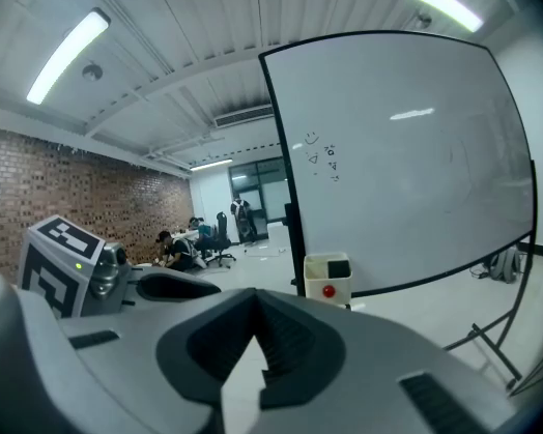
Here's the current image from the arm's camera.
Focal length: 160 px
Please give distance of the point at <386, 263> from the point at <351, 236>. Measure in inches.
5.5
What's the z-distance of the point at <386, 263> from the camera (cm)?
41.3
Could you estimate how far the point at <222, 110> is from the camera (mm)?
2241
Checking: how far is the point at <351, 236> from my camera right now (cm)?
43.2
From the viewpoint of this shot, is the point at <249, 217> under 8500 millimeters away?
yep
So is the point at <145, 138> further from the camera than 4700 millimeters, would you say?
nope
